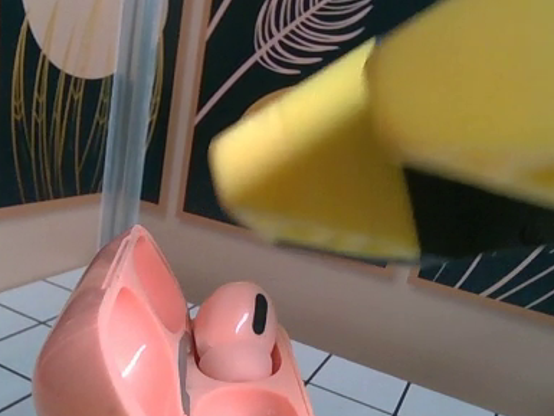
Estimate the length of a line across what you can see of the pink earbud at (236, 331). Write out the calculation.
Actual size ~ 1.4 cm
Opposite edges: (193, 331), (275, 331)
Apparent size = 275 - 193 = 82 px
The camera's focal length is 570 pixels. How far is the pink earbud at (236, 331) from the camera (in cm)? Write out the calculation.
Depth = focal length * actual size / apparent size = 570 * 1.4 / 82 = 9.7 cm
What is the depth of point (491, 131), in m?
0.075
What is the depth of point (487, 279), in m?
0.682
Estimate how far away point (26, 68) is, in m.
0.668
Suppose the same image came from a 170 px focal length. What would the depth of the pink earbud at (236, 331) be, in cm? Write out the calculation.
Depth = focal length * actual size / apparent size = 170 * 1.4 / 82 = 2.9 cm
